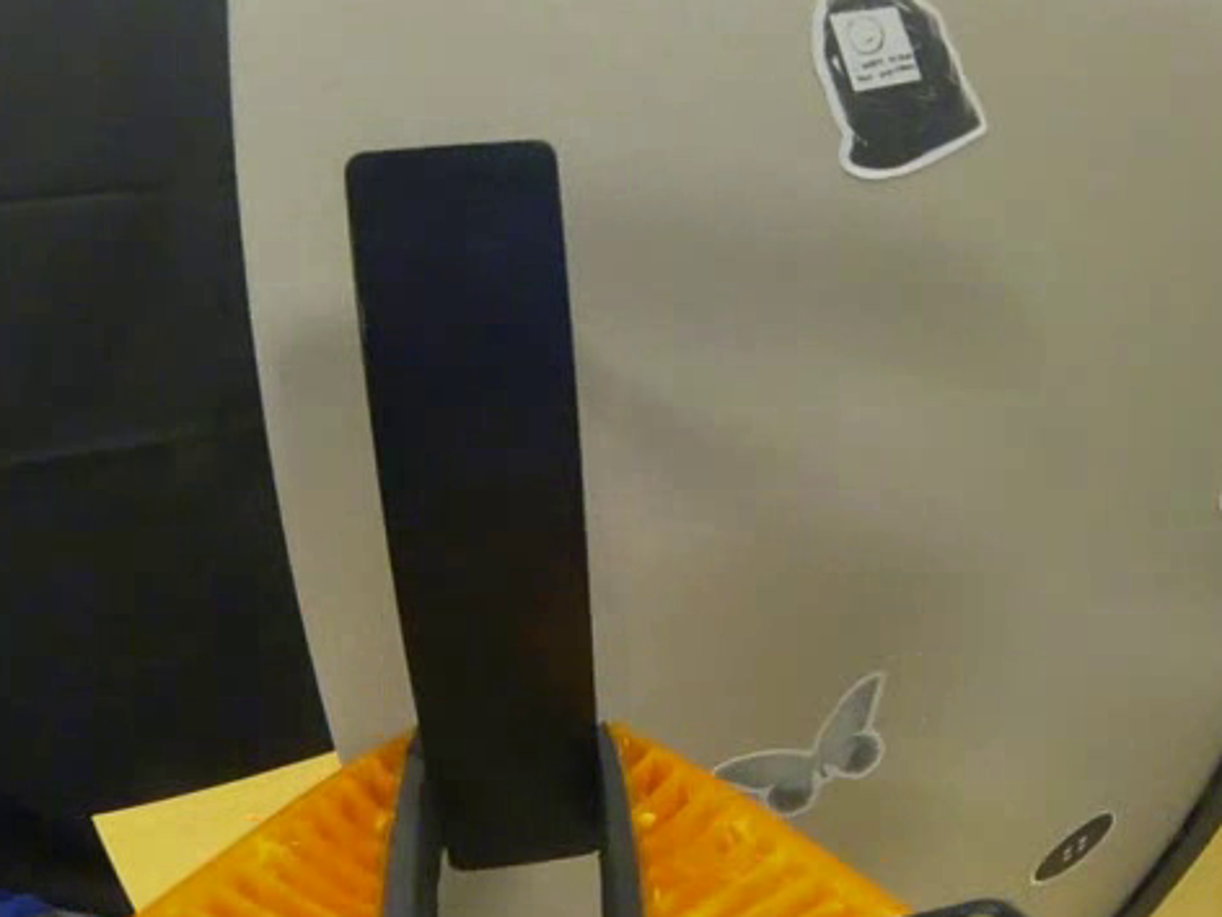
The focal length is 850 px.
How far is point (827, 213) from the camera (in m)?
0.169
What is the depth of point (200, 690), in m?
1.041
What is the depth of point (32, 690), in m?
0.906
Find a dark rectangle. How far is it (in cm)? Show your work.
Pixel: (456, 211)
Opposite edges: (384, 514), (580, 495)
Span in pixels = √((580 − 384)² + (514 − 495)²) = 197 px
Actual span ≈ 2.9 cm
Distance from the camera = focal length × actual span ÷ span in pixels = 850 × 2.9 ÷ 197 = 12.5 cm
